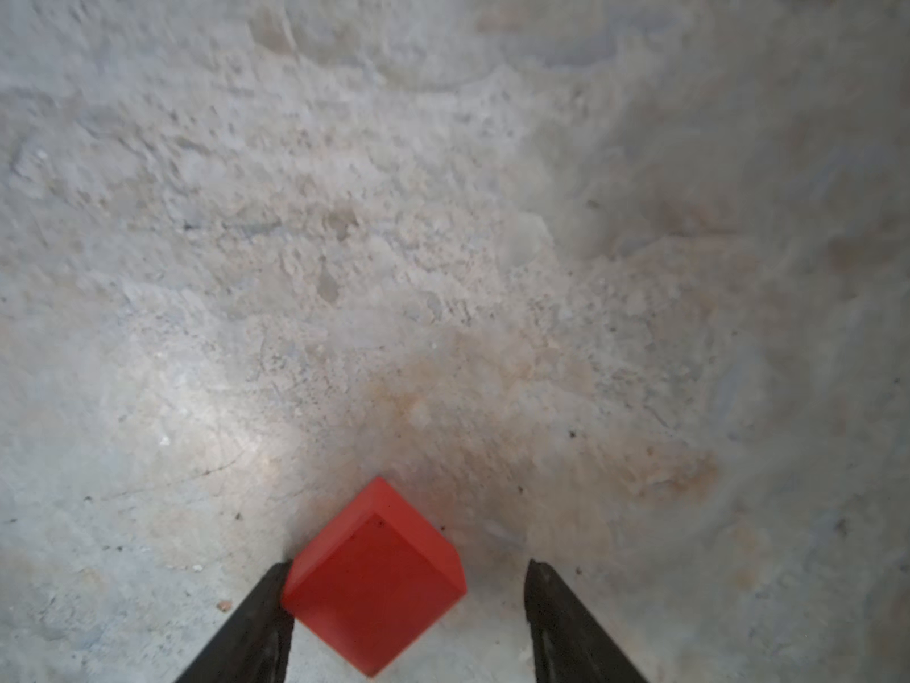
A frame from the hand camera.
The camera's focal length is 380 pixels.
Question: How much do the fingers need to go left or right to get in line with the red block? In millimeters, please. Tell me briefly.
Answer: Best guess: 6 mm to the left.

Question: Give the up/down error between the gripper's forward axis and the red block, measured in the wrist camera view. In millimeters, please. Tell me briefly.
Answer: Target offset 13 mm up.

